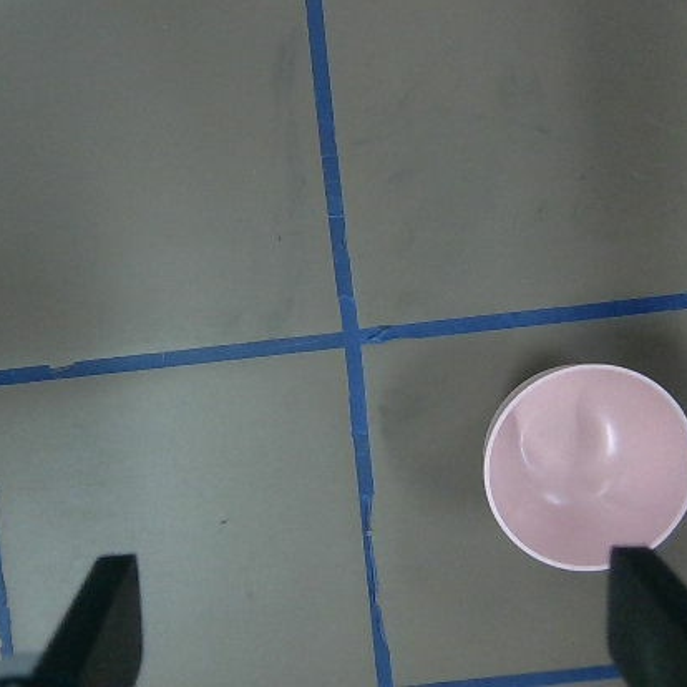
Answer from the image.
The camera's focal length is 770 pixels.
Q: is the small deep pink bowl near [591, 447] left of the jaws
A: No
Q: What advance is still needed to bring the fingertips level with the small deep pink bowl near [591, 447]? In cm, please.
A: Roughly 31.3 cm
